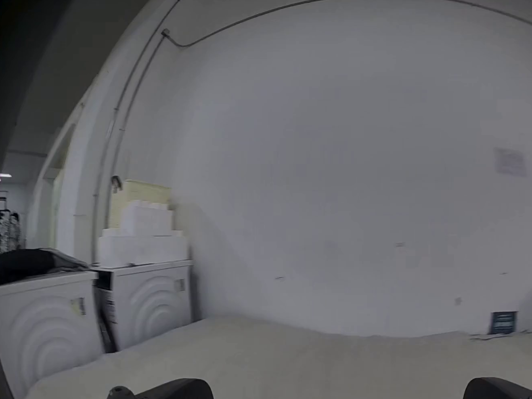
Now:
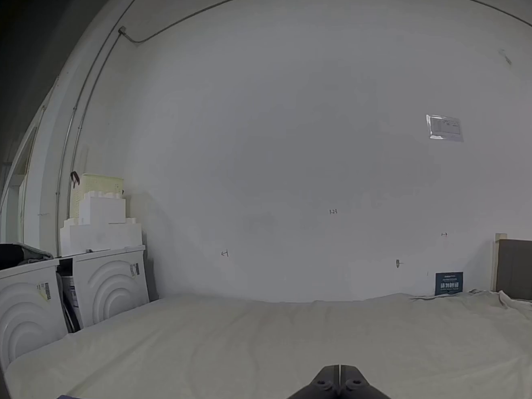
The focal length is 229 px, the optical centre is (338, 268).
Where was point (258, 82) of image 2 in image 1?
[319, 99]
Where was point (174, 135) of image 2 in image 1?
[226, 146]
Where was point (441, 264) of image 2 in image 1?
[497, 303]
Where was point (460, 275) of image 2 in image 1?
[514, 314]
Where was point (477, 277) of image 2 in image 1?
[529, 316]
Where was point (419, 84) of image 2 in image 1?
[483, 113]
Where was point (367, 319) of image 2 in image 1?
[433, 362]
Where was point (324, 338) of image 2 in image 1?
[397, 385]
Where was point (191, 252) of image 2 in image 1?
[242, 272]
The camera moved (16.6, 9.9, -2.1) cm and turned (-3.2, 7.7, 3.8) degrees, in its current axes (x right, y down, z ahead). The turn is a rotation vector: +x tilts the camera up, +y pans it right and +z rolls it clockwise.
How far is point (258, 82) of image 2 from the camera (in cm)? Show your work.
Match in image 1: (319, 99)
Lens distortion: too large to triangulate
Depth ≈ 106.5 cm
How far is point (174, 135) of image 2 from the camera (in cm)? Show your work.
Match in image 1: (226, 146)
Lens distortion: too large to triangulate
Depth ≈ 112.6 cm
